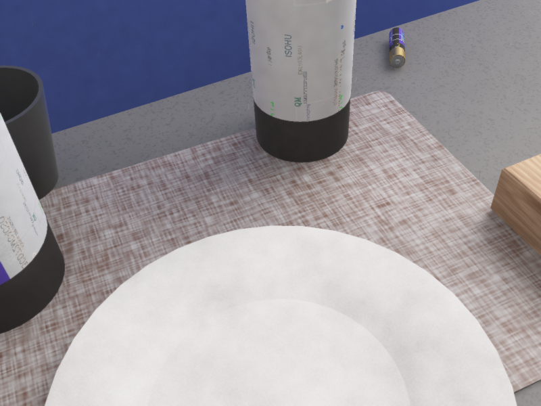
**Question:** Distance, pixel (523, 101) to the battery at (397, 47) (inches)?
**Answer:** Roughly 4.8 inches.

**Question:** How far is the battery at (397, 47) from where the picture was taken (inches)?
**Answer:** Roughly 22.3 inches.

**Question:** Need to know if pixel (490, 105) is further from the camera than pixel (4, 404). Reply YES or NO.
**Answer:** YES.

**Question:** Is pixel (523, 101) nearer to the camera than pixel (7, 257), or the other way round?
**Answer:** Pixel (7, 257).

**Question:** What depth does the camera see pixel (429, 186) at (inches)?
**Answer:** Roughly 17.7 inches.

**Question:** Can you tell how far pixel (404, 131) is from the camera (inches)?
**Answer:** Roughly 19.6 inches.

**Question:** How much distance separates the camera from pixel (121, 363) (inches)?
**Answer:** Roughly 13.6 inches.

